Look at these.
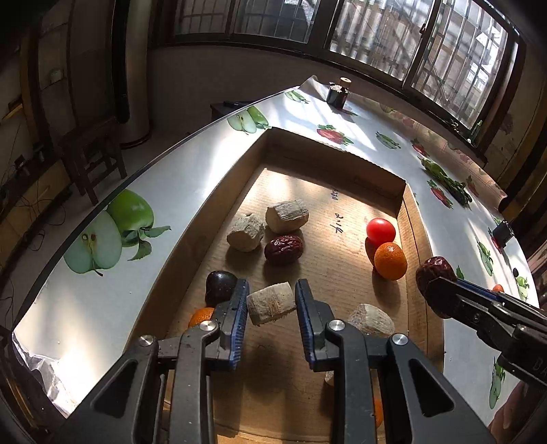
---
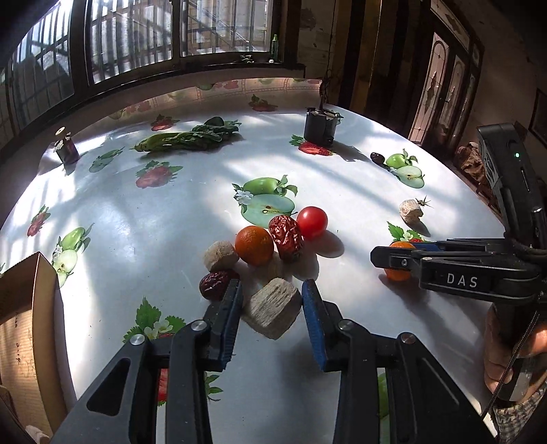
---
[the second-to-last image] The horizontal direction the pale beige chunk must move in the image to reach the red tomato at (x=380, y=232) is right.
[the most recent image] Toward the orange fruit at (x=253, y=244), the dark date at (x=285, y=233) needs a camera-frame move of 2.6 centimeters to the left, 0.8 centimeters down and 1.1 centimeters back.
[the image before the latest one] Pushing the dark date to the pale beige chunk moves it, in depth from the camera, closer
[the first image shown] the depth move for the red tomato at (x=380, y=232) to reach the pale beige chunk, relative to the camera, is closer
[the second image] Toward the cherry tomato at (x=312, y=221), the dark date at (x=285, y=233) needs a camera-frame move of 2.5 centimeters to the right, 1.1 centimeters up and 1.3 centimeters forward.
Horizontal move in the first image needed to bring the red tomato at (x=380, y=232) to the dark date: left.
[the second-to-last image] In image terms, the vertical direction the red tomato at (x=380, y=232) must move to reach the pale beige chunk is down.
